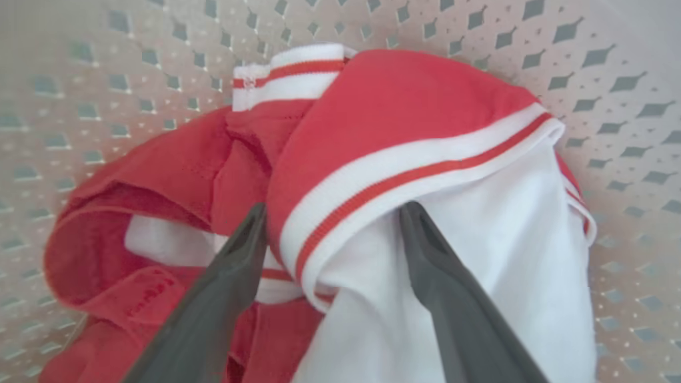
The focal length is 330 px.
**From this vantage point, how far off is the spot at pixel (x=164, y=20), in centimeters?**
10.4

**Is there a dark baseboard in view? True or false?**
False

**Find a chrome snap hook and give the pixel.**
No chrome snap hook visible

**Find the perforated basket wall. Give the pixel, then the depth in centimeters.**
(x=440, y=6), 12.9 cm

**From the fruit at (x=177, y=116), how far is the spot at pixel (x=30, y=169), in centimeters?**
Not visible

